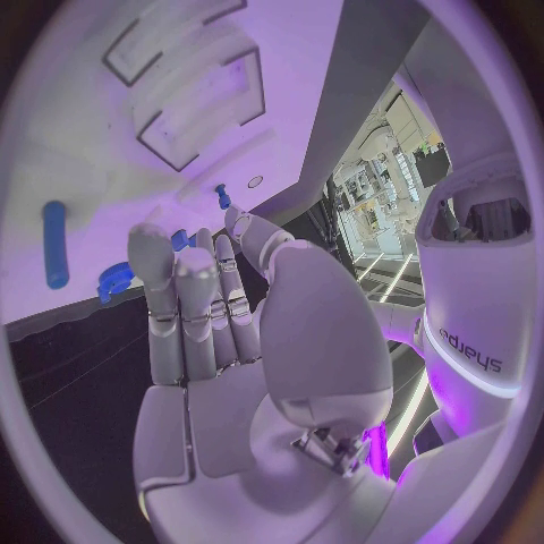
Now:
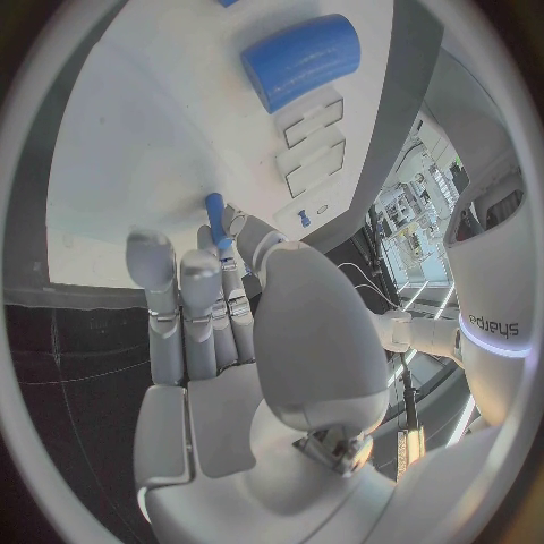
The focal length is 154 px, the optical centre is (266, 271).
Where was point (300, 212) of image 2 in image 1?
[218, 187]
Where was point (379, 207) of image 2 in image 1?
[338, 181]
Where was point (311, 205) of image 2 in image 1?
[234, 179]
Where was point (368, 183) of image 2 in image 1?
[324, 150]
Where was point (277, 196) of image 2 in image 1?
[168, 171]
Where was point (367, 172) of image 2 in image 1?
[322, 135]
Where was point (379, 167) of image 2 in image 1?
[339, 130]
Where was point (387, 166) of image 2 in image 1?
[350, 131]
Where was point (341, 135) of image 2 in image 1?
[255, 47]
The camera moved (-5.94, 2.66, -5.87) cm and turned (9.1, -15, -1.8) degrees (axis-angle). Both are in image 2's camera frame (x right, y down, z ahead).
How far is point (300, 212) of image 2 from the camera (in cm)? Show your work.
Match in image 1: (218, 187)
Lens distortion: too large to triangulate
Estimated depth ≈ 22.8 cm
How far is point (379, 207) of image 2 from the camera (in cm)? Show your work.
Match in image 1: (338, 181)
Lens distortion: too large to triangulate
Estimated depth ≈ 244.7 cm
